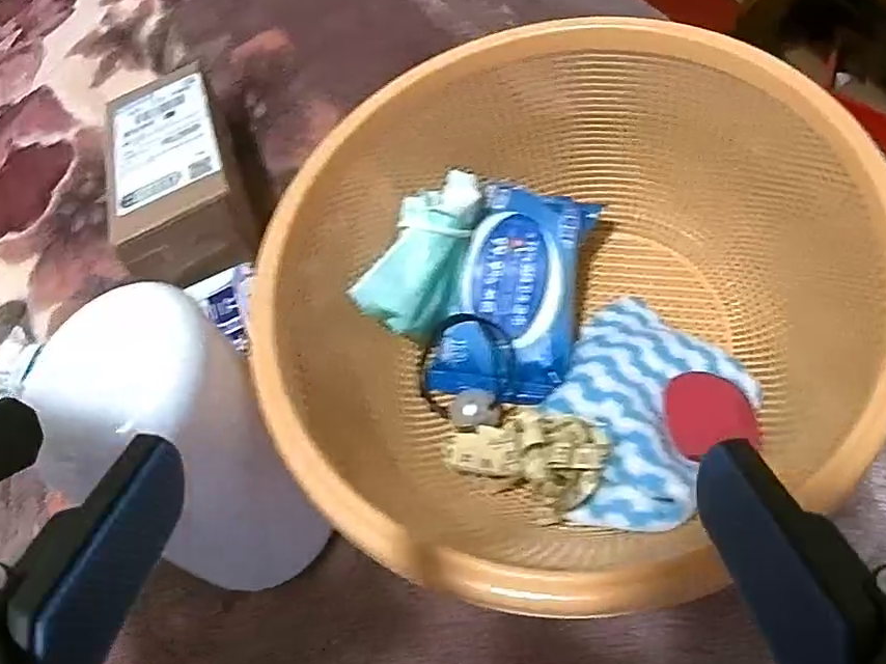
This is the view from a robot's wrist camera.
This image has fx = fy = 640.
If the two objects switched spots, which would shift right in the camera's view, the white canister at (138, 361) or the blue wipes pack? the white canister
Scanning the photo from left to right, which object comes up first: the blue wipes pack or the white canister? the white canister
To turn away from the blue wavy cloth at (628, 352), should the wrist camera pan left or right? left
